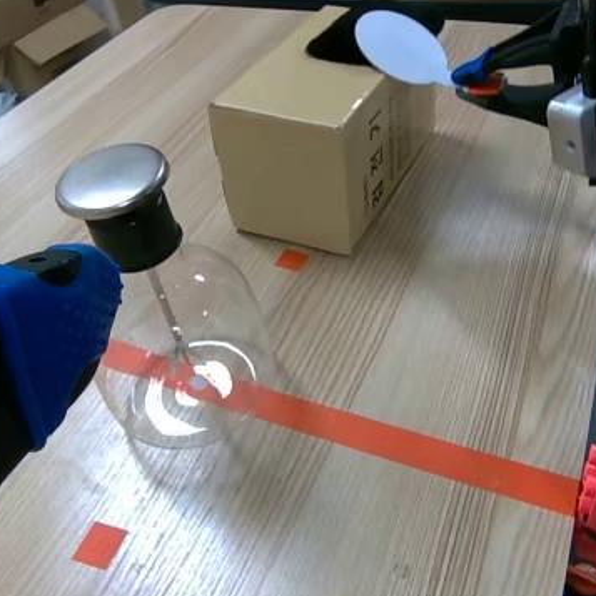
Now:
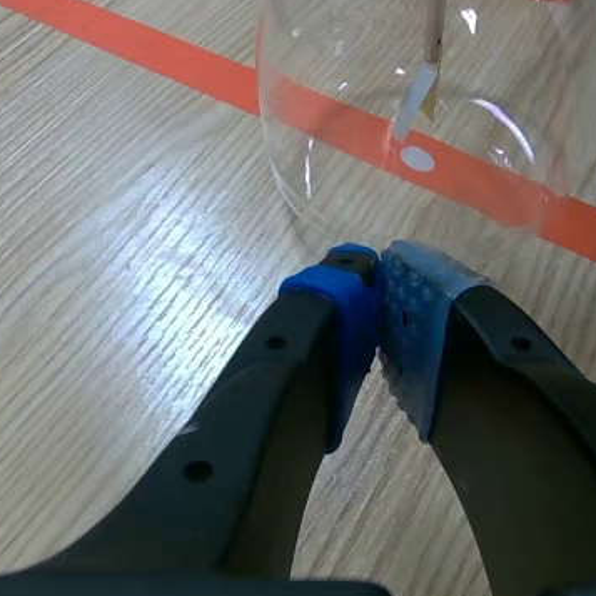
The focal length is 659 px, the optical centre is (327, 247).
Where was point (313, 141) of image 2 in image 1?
[138, 384]
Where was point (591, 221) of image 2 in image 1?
[289, 404]
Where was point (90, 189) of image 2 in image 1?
hidden
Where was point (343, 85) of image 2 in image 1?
[158, 344]
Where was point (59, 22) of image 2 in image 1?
out of view
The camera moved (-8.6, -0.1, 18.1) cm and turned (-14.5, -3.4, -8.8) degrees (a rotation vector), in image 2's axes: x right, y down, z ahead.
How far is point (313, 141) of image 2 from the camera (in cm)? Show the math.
Same point in image 1: (138, 384)
Lens distortion: small
With the camera's turn undone = (138, 384) rotated by (14.5, 3.4, 8.8) degrees = (177, 189)
Shift in x = 177 − 313 = -136 px
Pixels from centre = 177 − 327 = -150 px
Depth = (focal length × move right − pixels from centre × move ahead) / shift = (659 × (-8.6) − (-150) × 18.1) / (-136) = (-5667.4 − (-2715)) / (-136) = -2952.4 / (-136) = 21.7 cm
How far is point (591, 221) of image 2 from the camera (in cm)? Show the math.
Same point in image 1: (289, 404)
Lens distortion: small
With the camera's turn undone = (289, 404) rotated by (14.5, 3.4, 8.8) degrees = (318, 230)
Shift in x = 318 − 591 = -273 px
Pixels from centre = 318 − 327 = -9 px
Depth = (focal length × move right − pixels from centre × move ahead) / shift = (659 × (-8.6) − (-9) × 18.1) / (-273) = (-5667.4 − (-162.9)) / (-273) = -5504.5 / (-273) = 20.2 cm
